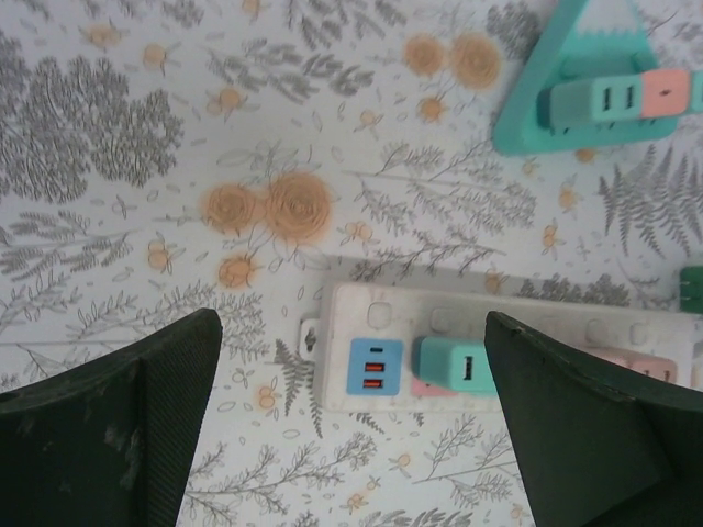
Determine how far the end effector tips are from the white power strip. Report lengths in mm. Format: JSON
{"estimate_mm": 108}
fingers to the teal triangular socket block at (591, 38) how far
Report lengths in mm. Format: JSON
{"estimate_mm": 279}
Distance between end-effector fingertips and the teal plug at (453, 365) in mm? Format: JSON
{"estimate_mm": 96}
